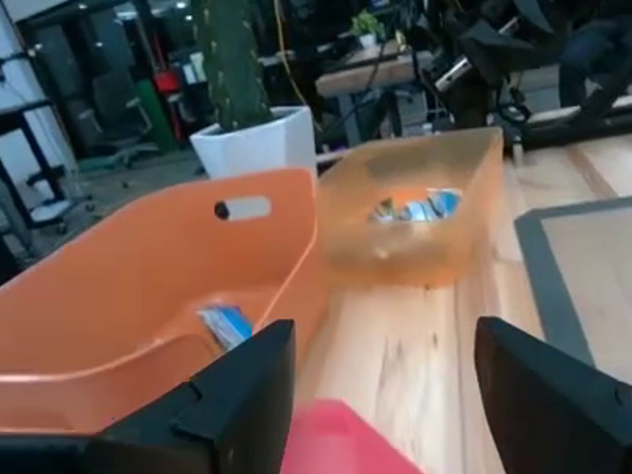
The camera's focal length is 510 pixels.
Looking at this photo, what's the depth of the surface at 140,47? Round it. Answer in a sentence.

The distance between the lens and the surface at 140,47 is 15 feet.

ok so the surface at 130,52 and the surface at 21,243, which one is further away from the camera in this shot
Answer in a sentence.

Between the surface at 130,52 and the surface at 21,243, the greater distance from the camera belongs to the surface at 130,52.

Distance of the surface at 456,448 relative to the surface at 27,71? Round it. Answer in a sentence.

Measured in 3D, the distance from the surface at 27,71 to the surface at 456,448 is 17 feet.

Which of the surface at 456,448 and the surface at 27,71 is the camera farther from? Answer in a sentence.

Of the pair the surface at 456,448 and the surface at 27,71, the one farther out is the surface at 27,71.

